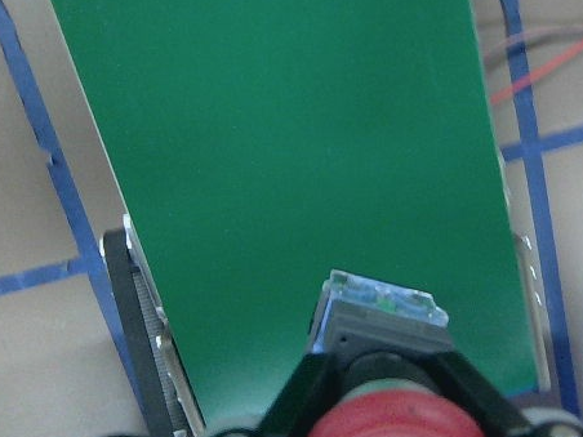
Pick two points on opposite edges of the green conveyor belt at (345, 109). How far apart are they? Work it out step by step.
Real size: about 14.7 cm
Edge pixels: (109, 152), (483, 84)
Size in pixels = sqrt((483 - 109)^2 + (152 - 84)^2) = 380 px
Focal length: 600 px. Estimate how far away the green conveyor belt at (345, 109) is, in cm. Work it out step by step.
Distance = focal length * real size / size in pixels = 600 * 14.7 / 380 = 23.2 cm
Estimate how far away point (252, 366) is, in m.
0.26
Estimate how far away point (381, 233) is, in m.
0.25
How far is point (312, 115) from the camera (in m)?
0.23
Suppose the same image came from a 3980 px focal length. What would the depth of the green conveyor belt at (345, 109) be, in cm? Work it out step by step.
Distance = focal length * real size / size in pixels = 3980 * 14.7 / 380 = 154.0 cm
